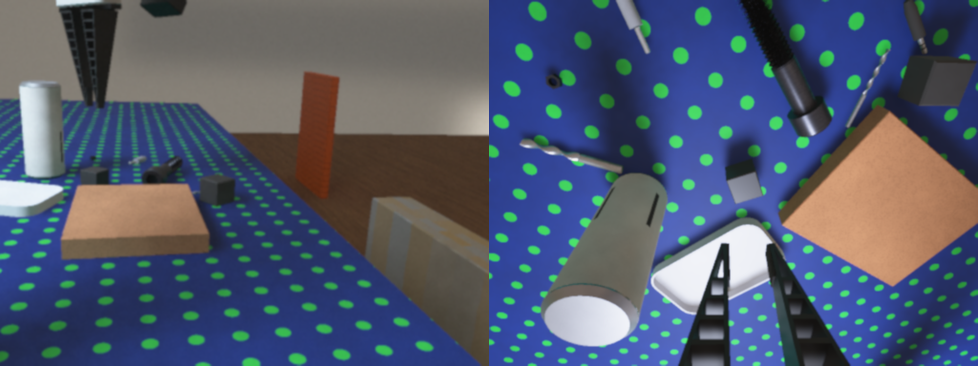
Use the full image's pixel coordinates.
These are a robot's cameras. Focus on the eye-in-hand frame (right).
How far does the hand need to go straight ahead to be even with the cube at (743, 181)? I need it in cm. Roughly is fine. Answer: 8 cm.
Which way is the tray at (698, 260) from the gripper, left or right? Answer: Left.
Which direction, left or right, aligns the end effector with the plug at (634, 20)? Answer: Left.
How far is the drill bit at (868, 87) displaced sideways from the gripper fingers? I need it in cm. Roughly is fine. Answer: Right by 11 cm.
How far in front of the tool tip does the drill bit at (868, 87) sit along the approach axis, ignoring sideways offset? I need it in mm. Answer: 110 mm.
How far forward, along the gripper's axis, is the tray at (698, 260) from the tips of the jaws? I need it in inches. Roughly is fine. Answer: 4 in.
